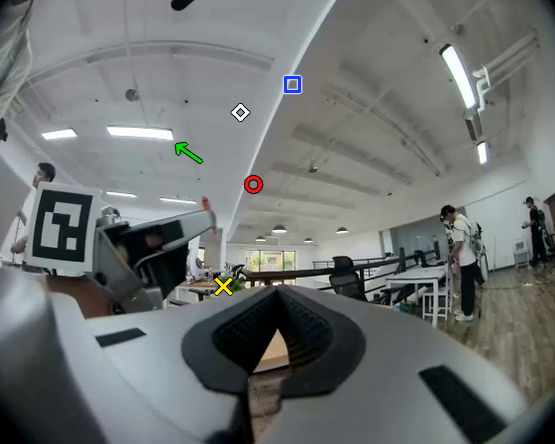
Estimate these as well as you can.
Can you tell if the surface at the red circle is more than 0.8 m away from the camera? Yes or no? Yes
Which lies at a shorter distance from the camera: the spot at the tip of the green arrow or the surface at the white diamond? surface at the white diamond
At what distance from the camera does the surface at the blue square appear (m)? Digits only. 0.73
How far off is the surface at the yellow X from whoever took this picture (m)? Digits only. 0.94
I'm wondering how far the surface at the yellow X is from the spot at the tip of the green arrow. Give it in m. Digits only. 3.82
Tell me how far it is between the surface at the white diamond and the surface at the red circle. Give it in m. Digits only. 1.61
